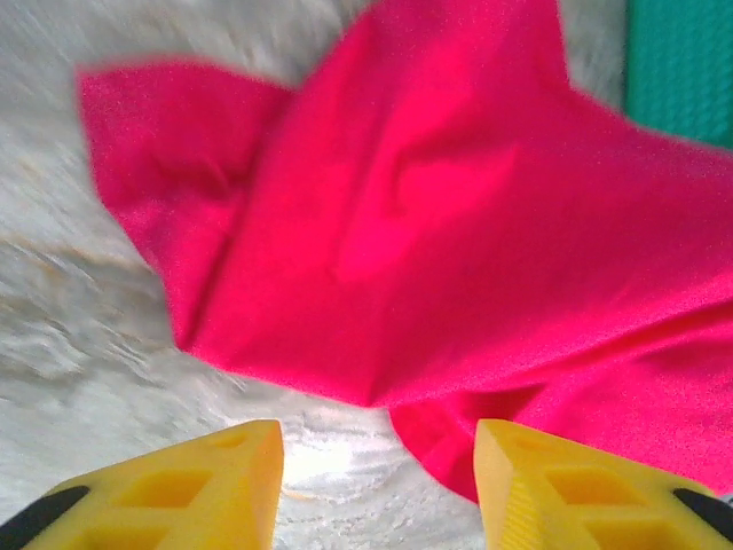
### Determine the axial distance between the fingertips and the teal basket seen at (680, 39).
About 34.4 centimeters, forward only.

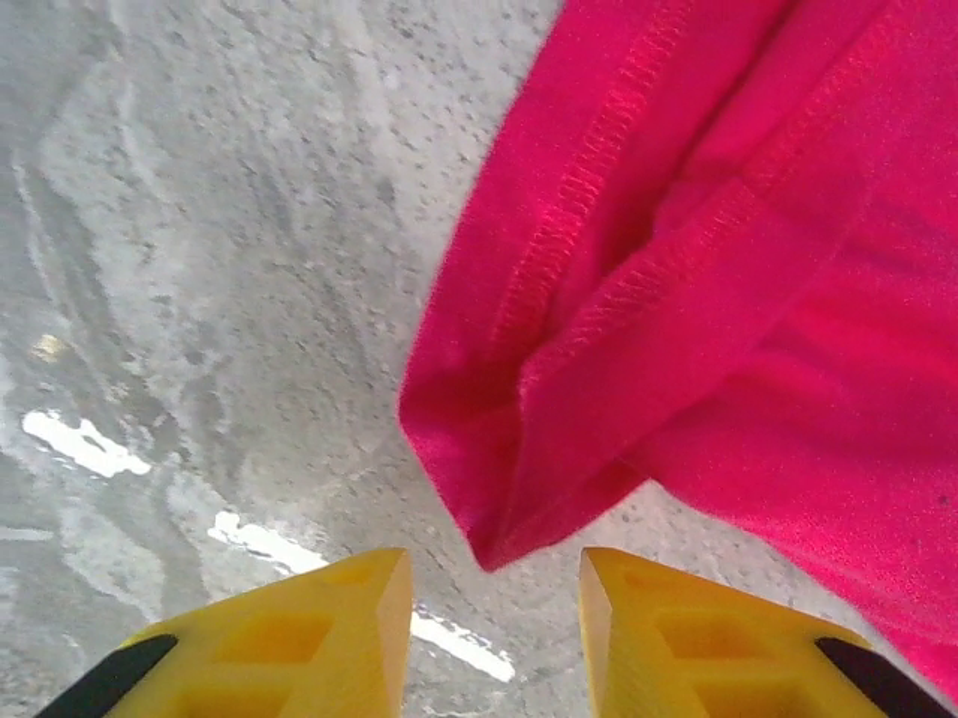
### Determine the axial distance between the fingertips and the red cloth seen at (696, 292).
About 3.1 centimeters, forward only.

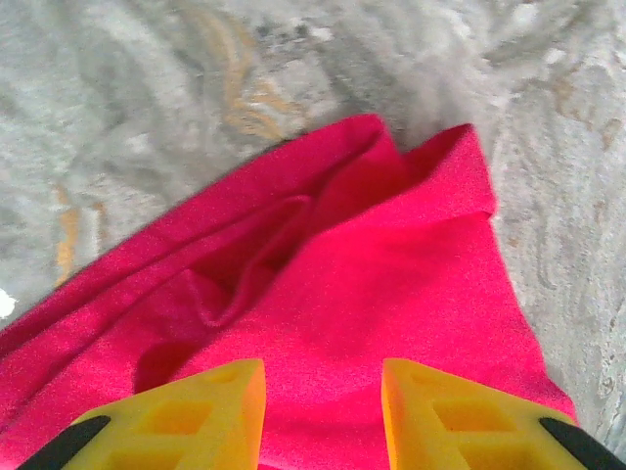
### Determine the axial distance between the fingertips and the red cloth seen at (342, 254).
About 4.2 centimeters, forward only.

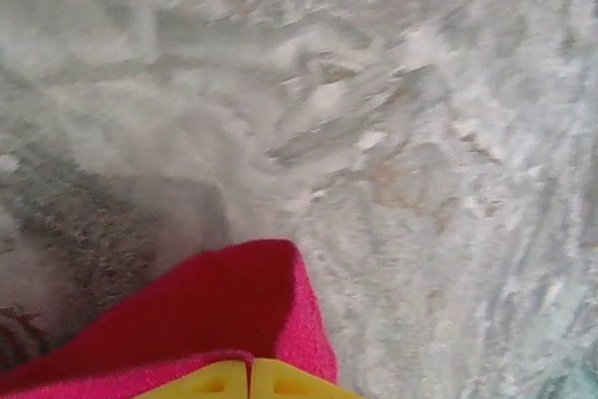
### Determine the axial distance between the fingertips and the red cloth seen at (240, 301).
About 4.1 centimeters, forward only.

